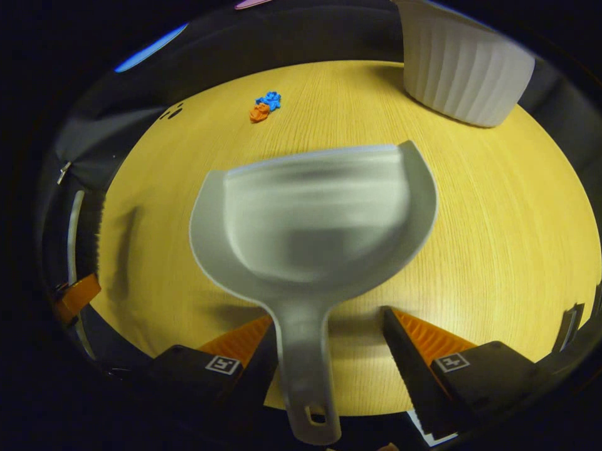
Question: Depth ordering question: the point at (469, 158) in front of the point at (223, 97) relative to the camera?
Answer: Yes

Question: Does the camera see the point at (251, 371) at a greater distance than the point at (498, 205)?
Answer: No

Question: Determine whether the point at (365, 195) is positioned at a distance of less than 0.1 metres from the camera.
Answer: No

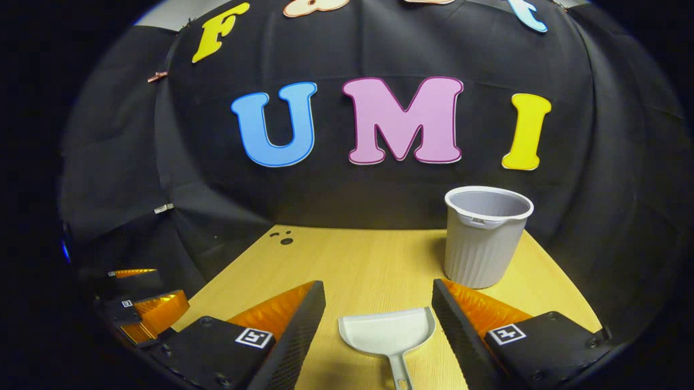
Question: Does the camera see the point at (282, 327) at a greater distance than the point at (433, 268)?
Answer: No

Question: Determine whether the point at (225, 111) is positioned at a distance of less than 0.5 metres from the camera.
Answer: No

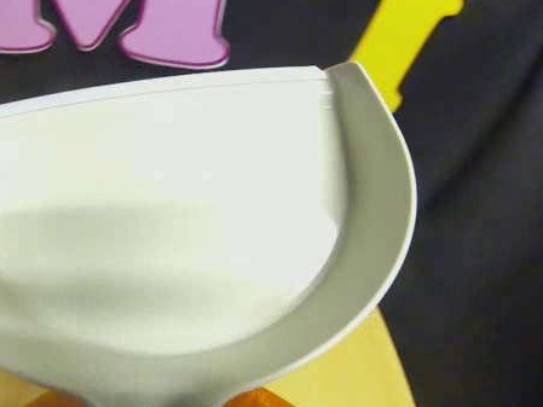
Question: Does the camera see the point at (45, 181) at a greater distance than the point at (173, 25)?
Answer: No

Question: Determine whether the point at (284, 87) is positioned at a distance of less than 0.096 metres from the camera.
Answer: No

